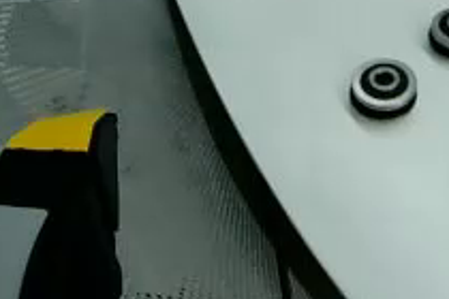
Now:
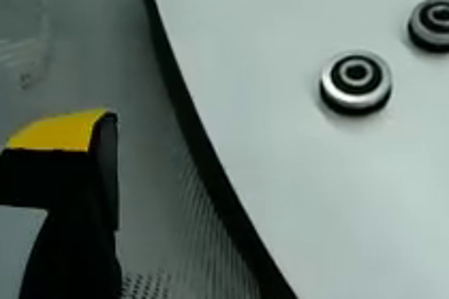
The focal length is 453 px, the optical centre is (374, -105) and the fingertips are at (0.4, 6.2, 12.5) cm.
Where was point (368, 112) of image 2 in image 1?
[395, 115]
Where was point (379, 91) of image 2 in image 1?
[405, 96]
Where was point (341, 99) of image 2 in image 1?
[370, 103]
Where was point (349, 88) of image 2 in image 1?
[378, 93]
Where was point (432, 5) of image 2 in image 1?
out of view
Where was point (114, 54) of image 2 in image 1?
[144, 73]
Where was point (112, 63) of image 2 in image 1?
[142, 81]
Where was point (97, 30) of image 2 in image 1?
[127, 51]
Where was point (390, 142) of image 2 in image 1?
[414, 145]
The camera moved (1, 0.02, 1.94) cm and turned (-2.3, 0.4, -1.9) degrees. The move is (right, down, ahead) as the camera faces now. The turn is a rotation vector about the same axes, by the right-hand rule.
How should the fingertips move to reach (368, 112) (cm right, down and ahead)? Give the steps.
Match in image 1: (395, 115)
Lens distortion: too large to triangulate
Estimated depth ≈ 24.5 cm
Right of the camera ≈ -0.4 cm
Down from the camera ≈ 12.8 cm
Offset = (right, down, depth) - fingertips = (-0.4, 12.8, 24.5) - (0.4, 6.2, 12.5) = (-0.8, 6.6, 12.0) cm
Would closing now pinch that exact spot? no
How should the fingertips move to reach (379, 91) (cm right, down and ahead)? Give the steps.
Match in image 1: (405, 96)
Lens distortion: too large to triangulate
Estimated depth ≈ 24.6 cm
Right of the camera ≈ 0.3 cm
Down from the camera ≈ 11.4 cm
Offset = (right, down, depth) - fingertips = (0.3, 11.4, 24.6) - (0.4, 6.2, 12.5) = (-0.1, 5.2, 12.1) cm
Would closing now pinch that exact spot? no
